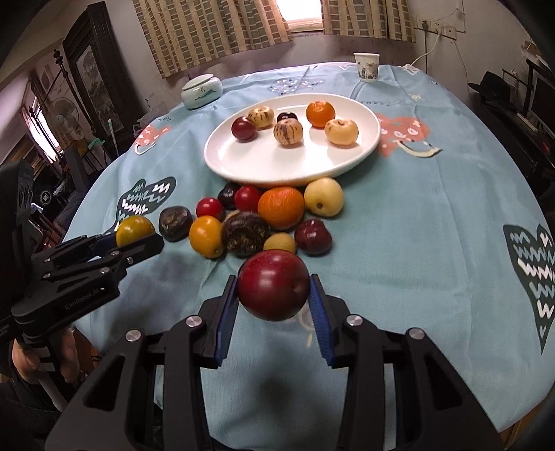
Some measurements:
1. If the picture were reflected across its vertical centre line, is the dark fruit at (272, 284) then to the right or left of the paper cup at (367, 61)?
right
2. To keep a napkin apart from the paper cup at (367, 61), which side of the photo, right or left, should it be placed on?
left
